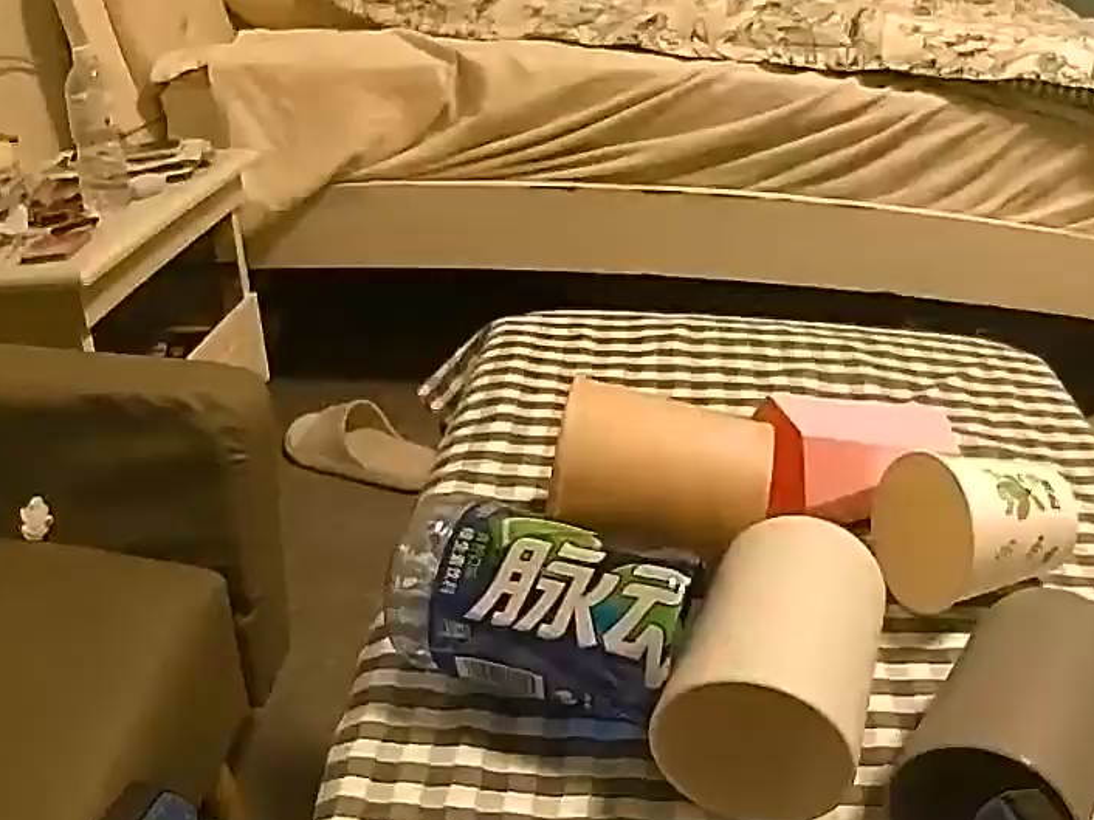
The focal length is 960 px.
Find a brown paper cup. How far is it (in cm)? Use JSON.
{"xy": [646, 468], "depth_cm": 38.2}
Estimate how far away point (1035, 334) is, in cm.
161.5
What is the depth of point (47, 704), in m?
0.622
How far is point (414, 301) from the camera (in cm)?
171.5
